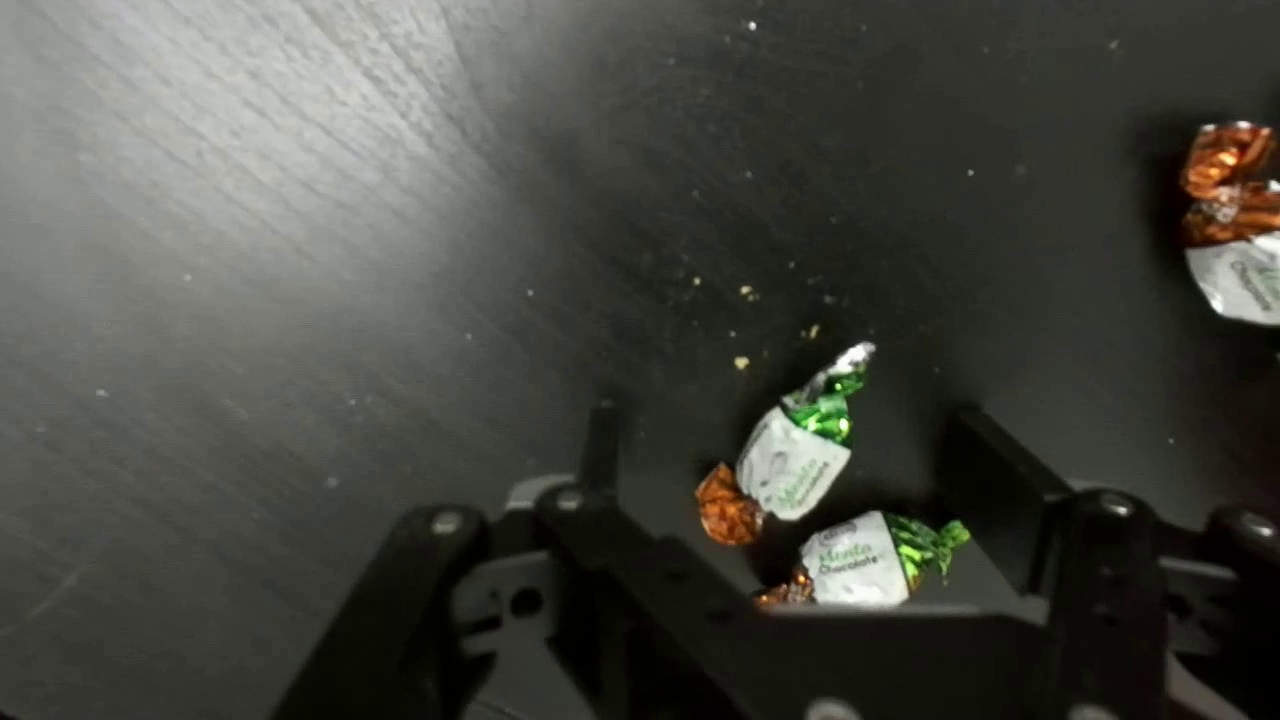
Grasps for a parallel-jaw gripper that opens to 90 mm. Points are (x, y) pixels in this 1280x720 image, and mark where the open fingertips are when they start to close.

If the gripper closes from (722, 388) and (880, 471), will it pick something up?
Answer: Yes

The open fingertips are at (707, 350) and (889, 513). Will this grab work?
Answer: No

